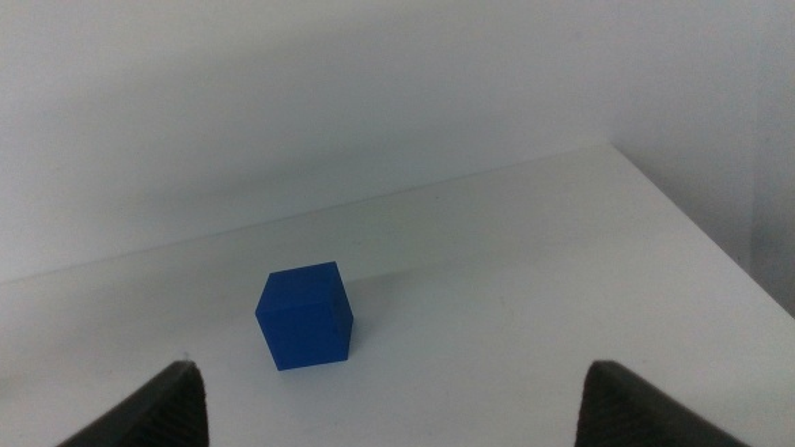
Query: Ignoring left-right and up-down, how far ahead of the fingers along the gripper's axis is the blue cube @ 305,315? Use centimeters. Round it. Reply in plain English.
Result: The along-axis distance from the fingertips to the blue cube @ 305,315 works out to 26 cm.
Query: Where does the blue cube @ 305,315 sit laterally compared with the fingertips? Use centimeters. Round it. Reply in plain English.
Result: Measured left/right from the fingertips, the blue cube @ 305,315 sits 4 cm to the left.
